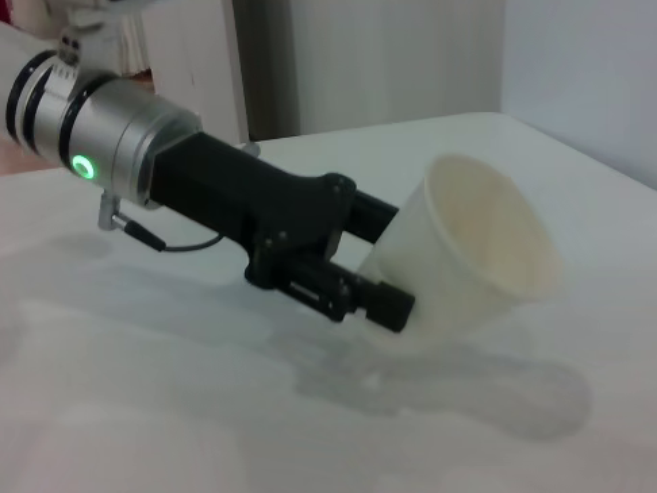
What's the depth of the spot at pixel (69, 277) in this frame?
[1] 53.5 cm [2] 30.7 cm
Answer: [1] 53.5 cm
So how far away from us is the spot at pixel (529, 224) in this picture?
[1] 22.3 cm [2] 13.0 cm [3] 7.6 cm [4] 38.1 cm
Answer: [4] 38.1 cm
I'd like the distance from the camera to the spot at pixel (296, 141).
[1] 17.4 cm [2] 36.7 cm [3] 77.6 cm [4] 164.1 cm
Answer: [3] 77.6 cm
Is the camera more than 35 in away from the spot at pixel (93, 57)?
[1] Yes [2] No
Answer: [2] No
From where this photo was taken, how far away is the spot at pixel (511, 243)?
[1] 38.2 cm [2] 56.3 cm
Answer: [1] 38.2 cm
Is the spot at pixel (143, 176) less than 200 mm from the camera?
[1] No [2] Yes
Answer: [1] No
